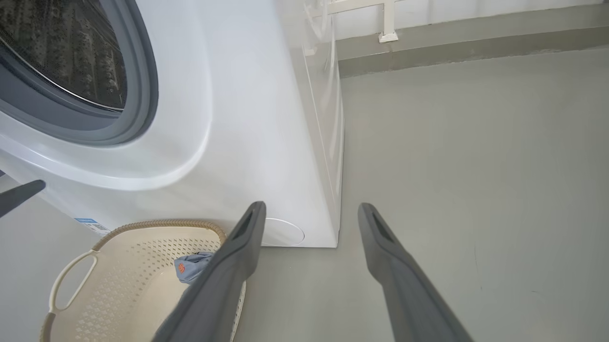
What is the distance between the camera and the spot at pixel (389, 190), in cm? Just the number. 51.6
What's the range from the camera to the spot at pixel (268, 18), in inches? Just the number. 6.5
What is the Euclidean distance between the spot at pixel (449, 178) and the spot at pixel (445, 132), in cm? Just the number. 15.5
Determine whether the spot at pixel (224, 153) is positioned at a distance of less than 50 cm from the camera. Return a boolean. True
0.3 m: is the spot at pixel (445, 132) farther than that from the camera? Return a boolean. True
